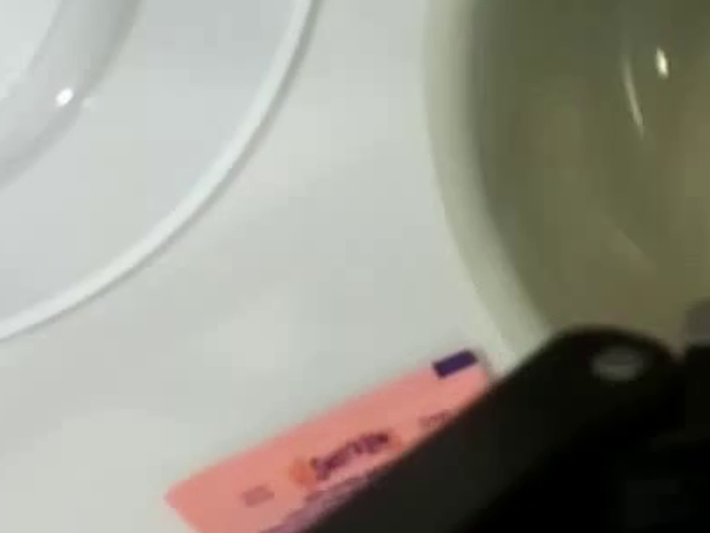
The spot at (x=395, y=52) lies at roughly 214 millimetres from the camera.
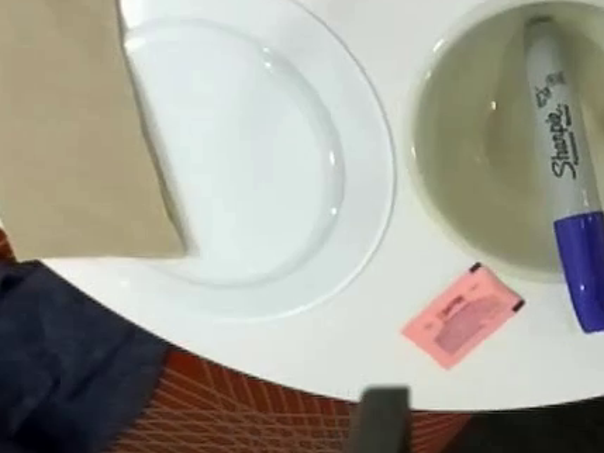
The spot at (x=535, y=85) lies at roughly 449 millimetres from the camera.
